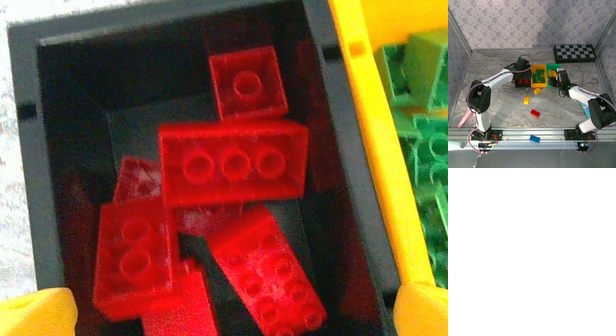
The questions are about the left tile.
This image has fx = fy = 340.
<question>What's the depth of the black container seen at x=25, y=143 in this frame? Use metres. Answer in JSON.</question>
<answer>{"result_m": 0.120}</answer>
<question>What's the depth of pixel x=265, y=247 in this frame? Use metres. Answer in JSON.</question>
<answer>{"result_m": 0.151}</answer>
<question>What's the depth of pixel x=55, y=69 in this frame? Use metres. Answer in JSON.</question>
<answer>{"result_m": 0.137}</answer>
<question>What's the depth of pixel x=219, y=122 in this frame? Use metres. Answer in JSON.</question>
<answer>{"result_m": 0.155}</answer>
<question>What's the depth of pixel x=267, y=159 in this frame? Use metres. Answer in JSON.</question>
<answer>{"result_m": 0.151}</answer>
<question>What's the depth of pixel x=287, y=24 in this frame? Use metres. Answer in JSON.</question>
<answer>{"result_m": 0.145}</answer>
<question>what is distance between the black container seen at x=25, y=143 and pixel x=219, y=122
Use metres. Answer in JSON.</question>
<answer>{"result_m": 0.078}</answer>
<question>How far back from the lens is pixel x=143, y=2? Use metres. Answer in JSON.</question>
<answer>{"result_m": 0.129}</answer>
